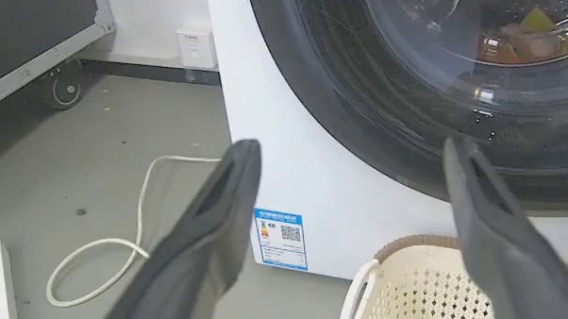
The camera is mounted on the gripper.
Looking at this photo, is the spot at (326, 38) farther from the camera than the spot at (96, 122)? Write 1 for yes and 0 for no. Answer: 0
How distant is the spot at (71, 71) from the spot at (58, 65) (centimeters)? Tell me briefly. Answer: ~4.5 centimeters
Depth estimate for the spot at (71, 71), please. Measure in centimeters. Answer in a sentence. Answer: The spot at (71, 71) sits about 122.4 centimeters away.
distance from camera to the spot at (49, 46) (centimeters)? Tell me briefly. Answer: Roughly 108.6 centimeters.
